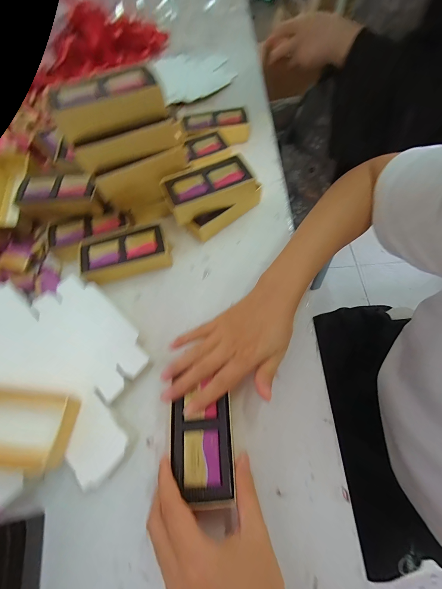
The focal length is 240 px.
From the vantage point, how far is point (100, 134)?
0.854 ft

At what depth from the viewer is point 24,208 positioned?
33.8cm

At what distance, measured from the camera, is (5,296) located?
291 mm

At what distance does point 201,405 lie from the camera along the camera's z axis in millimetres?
220

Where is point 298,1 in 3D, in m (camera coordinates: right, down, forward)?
(0.382, -1.440, 1.190)

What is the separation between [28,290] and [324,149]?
681 mm

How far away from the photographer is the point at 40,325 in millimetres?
284

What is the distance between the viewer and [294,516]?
212 mm

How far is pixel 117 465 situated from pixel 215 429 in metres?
0.10

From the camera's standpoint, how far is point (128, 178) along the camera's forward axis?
31.0 cm

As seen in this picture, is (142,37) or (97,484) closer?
(97,484)

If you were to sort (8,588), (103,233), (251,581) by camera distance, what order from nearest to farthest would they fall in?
(251,581)
(8,588)
(103,233)

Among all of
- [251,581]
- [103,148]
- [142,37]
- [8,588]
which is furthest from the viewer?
[142,37]

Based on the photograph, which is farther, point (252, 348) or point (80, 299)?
point (80, 299)

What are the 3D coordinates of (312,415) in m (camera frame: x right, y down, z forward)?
(0.093, 0.122, 0.245)

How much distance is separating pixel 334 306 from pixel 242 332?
0.92 metres

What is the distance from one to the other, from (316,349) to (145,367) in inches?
7.45

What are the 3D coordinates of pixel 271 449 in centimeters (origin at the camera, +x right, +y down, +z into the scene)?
(5.0, 15.1, 23.6)

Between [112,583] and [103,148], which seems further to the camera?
[103,148]

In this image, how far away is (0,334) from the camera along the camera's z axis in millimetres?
275

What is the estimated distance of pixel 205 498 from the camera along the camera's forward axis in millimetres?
197

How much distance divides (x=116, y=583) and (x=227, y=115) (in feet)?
2.00

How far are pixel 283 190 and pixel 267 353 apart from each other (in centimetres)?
26.7
